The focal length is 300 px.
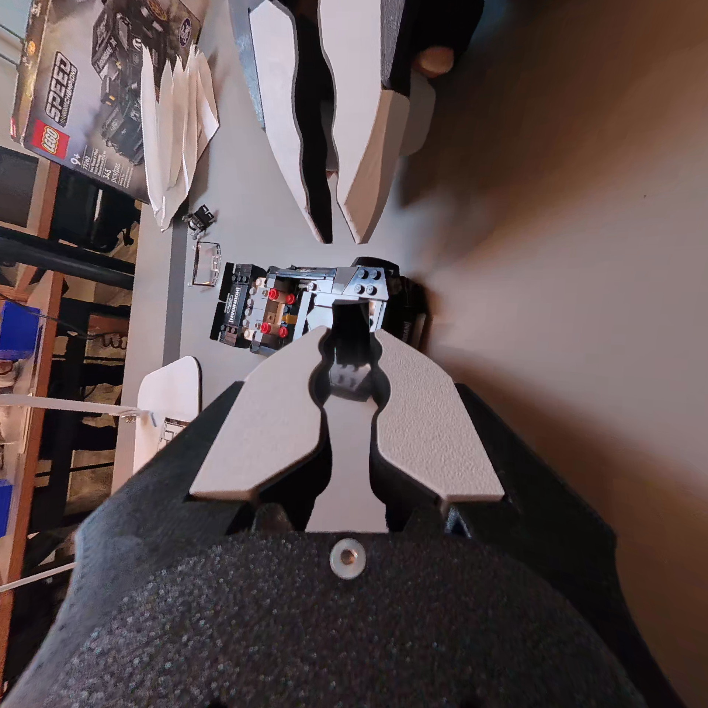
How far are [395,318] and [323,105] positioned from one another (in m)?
0.10

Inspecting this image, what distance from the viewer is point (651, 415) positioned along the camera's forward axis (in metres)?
0.10

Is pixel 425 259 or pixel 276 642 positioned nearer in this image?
pixel 276 642

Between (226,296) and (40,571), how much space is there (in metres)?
1.86

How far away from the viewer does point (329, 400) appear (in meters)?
0.20

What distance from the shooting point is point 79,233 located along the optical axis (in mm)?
1716

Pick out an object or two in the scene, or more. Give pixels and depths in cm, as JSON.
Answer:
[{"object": "lego box", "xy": [96, 88], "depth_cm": 37.8}]

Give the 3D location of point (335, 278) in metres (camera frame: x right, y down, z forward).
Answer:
(-0.011, -0.043, 0.169)

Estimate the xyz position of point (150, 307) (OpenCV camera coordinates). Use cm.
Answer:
(-29.1, -6.6, 42.5)

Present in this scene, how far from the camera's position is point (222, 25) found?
38.6cm

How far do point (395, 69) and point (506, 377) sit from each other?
12.3 cm

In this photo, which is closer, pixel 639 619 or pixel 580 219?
pixel 639 619

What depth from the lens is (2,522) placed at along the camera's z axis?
1.15 metres

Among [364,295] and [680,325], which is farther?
[364,295]

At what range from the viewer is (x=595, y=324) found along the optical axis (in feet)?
0.38

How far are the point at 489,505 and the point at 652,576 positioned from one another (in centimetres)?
9.1

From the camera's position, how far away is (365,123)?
0.11 m

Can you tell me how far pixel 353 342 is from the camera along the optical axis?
137 mm
